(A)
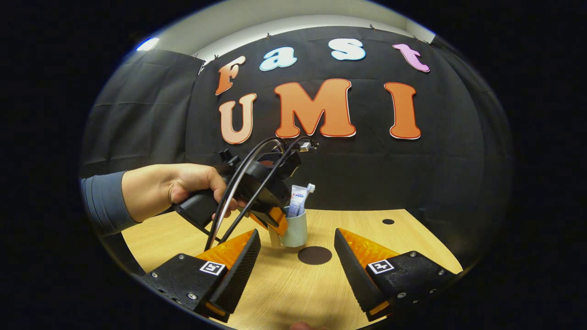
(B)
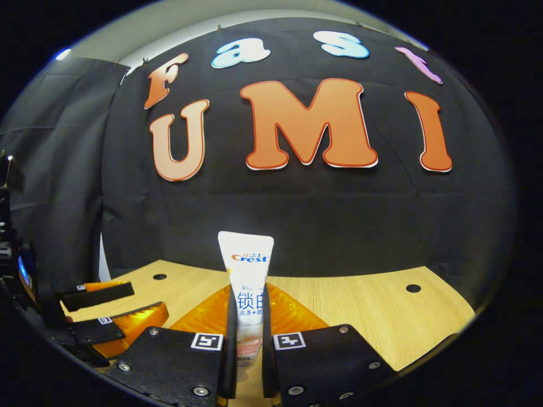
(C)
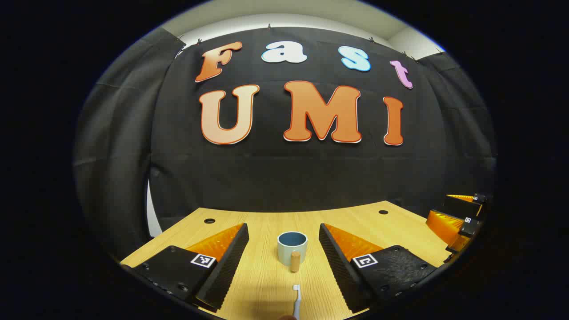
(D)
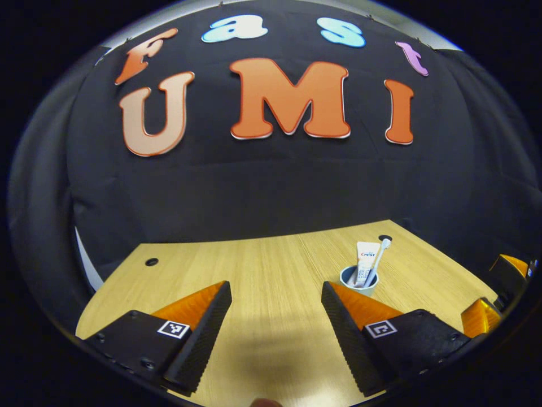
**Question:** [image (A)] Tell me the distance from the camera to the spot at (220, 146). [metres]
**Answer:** 0.808m

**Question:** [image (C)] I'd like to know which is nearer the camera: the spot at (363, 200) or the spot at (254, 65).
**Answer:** The spot at (254, 65)

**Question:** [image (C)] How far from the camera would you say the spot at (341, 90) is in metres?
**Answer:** 0.608m

